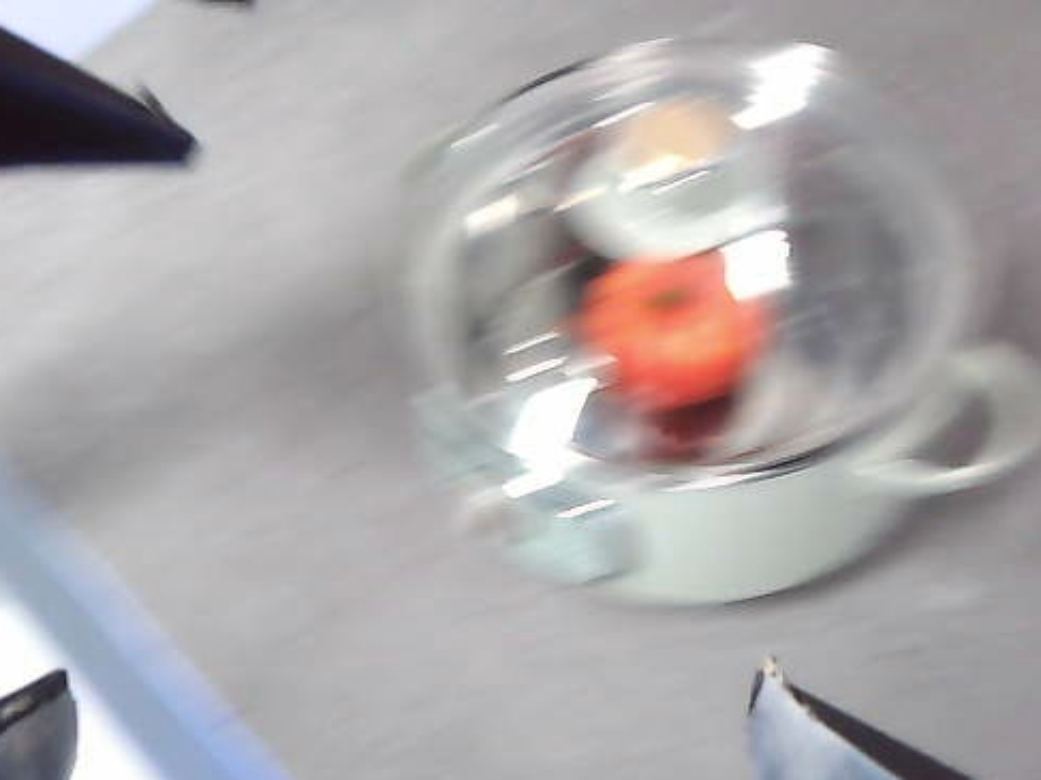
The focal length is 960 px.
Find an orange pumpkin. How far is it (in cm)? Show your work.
Pixel: (682, 340)
Opposite edges: (617, 367), (728, 288)
Apparent span = √((728 - 617)² + (367 - 288)²) = 136 px
Real span ≈ 6.1 cm
Depth = focal length × real span / apparent span = 960 × 6.1 / 136 = 43.1 cm
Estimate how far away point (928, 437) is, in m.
0.383
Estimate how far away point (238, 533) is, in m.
0.562
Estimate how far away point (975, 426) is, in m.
0.502
